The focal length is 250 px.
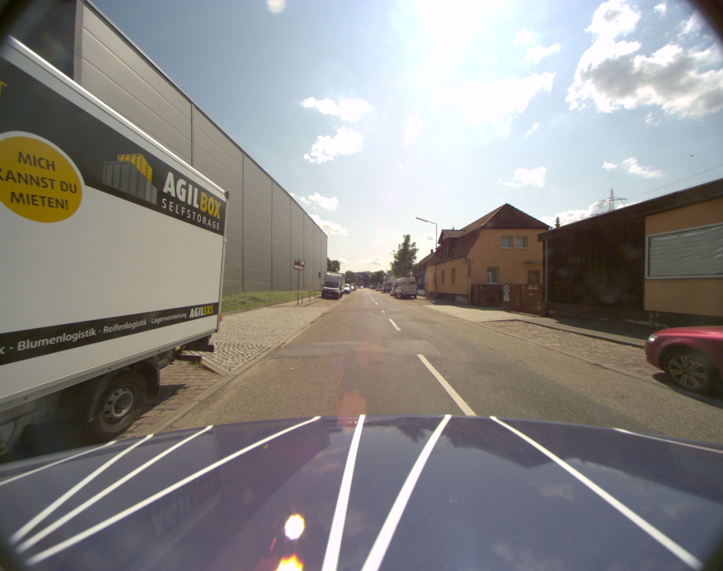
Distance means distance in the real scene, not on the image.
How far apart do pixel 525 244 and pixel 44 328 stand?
25.0 meters

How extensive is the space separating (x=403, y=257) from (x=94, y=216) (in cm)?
5277

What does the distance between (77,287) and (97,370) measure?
2.57 ft

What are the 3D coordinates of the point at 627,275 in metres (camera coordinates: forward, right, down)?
(8.50, 8.85, -0.42)

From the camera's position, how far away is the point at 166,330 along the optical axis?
3214 millimetres

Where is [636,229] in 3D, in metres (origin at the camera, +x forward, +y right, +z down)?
(8.24, 8.87, -1.92)

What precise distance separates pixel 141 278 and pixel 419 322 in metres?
9.42

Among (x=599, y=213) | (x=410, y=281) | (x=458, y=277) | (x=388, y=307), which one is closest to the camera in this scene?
(x=599, y=213)

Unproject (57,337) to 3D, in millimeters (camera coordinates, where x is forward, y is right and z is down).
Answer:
(1987, -2391, 385)

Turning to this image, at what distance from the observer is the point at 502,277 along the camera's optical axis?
67.9 ft

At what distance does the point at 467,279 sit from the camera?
20.7 m

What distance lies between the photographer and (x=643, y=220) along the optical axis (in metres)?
8.07

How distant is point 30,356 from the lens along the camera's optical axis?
71.9 inches

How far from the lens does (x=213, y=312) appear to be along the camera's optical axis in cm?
424

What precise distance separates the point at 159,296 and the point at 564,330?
1077 cm

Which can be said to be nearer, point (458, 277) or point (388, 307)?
point (388, 307)

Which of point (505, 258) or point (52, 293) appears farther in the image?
point (505, 258)

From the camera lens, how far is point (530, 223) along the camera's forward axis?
20.3m

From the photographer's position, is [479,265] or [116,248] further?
[479,265]

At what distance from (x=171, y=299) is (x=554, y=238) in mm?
14242

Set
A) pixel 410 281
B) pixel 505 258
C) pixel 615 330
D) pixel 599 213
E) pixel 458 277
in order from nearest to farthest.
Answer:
pixel 615 330 → pixel 599 213 → pixel 505 258 → pixel 458 277 → pixel 410 281

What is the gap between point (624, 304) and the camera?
28.2ft

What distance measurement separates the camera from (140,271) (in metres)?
2.73
